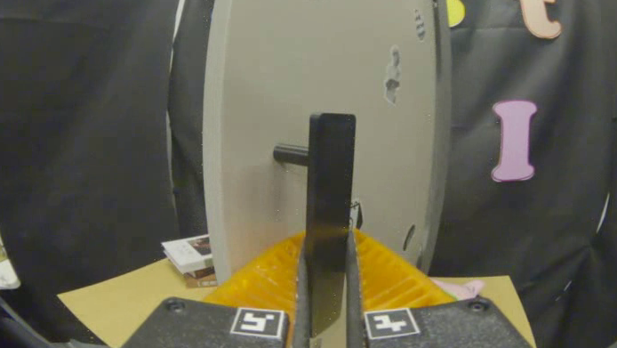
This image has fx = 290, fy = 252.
| the spot at 473,31 camera depth (millimetres) | 783 |
| the spot at 92,84 camera depth (millimetres) | 848 |
| the spot at 470,158 camera depth (millimetres) | 900 |
| the spot at 150,254 camera depth (millimetres) | 1155 |
| the spot at 101,133 camera depth (millimetres) | 926 |
| the spot at 526,295 camera depth (millimetres) | 894 |
